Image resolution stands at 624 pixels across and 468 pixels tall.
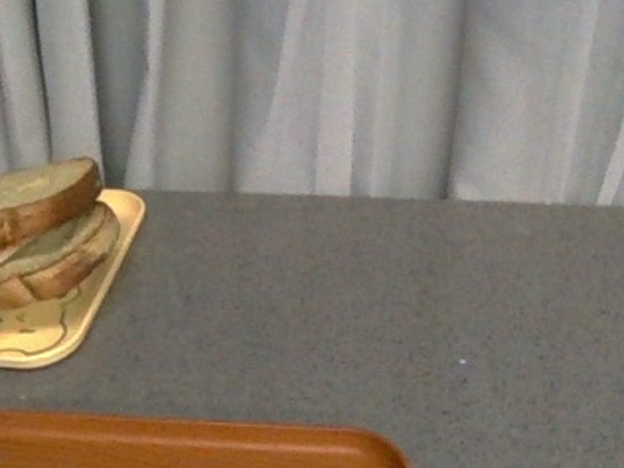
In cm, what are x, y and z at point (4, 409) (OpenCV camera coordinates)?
(-18.2, 10.4, 44.8)

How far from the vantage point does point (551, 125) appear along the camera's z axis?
24.66 inches

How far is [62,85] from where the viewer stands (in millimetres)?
645

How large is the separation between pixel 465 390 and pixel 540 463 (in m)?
0.066

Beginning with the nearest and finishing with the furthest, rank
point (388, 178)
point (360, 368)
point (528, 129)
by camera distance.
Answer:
point (360, 368) → point (528, 129) → point (388, 178)

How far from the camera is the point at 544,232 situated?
644 millimetres

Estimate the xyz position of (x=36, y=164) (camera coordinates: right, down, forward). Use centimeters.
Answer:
(-24.4, -6.1, 68.6)

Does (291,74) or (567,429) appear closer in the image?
(567,429)

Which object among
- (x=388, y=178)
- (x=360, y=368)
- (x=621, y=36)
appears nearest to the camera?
(x=360, y=368)

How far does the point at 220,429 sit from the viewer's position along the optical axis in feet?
1.401

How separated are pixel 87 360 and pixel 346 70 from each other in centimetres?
29.8

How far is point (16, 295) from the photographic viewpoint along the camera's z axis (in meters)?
0.451

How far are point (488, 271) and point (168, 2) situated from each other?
0.318m

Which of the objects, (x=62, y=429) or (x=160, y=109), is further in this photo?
(x=160, y=109)

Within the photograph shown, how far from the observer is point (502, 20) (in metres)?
0.591

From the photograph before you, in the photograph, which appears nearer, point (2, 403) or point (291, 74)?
point (2, 403)

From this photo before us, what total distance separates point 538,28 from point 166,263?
0.318 m

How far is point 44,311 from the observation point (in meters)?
0.528

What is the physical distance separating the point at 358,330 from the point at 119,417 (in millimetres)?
168

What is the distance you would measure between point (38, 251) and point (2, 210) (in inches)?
1.33

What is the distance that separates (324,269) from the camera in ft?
1.933

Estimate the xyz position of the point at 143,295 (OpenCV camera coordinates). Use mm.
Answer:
(-120, 44, 551)

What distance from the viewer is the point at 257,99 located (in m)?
0.637
